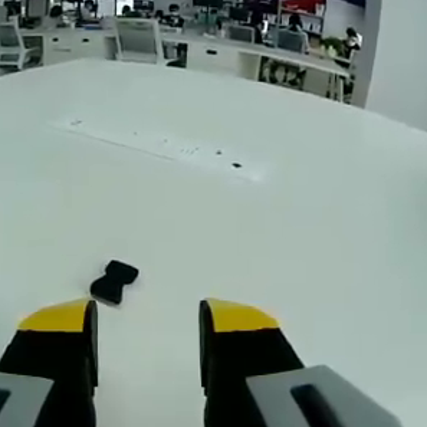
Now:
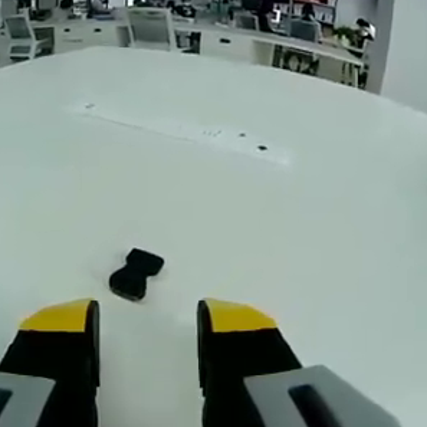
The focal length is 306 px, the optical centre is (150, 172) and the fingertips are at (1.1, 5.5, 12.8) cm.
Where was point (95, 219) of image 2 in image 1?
[79, 232]
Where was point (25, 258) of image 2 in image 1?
[16, 266]
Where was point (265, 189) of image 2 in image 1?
[240, 204]
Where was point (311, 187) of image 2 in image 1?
[285, 202]
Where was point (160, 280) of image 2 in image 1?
[135, 288]
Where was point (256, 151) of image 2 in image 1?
[232, 168]
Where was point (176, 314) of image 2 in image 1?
[158, 320]
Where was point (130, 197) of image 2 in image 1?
[111, 212]
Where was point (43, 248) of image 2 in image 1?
[32, 258]
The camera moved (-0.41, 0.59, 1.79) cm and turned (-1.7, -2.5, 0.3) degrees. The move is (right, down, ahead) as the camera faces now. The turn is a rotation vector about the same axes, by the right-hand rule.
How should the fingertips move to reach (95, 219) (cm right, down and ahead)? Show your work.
Same point in image 1: (79, 232)
Lens distortion: small
With the camera's turn undone = (79, 232) rotated by (1.7, 2.5, -0.3) degrees = (94, 222)
Parallax in y = 222 - 219 = 3 px, too small to triangulate
Depth by eye ≈ 20.4 cm
Right of the camera = (x - centre x) × depth / focal length = (95 - 150) × 20.4 / 306 = -3.7 cm
Down from the camera = (y - centre y) × depth / focal length = (219 - 172) × 20.4 / 306 = 3.1 cm
From the fingertips = (right, down, depth) - fingertips = (-3.7, 3.1, 20.4) - (1.1, 5.5, 12.8) = (-4.8, -2.4, 7.6) cm
Between the fingers? no
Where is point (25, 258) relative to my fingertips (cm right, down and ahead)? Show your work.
Same point in image 1: (16, 266)
Lens distortion: too large to triangulate
Depth by eye ≈ 17.0 cm
Right of the camera ≈ -7.6 cm
Down from the camera ≈ 5.2 cm
From the fingertips = (right, down, depth) - fingertips = (-7.6, 5.2, 17.0) - (1.1, 5.5, 12.8) = (-8.7, -0.3, 4.2) cm
Between the fingers? no
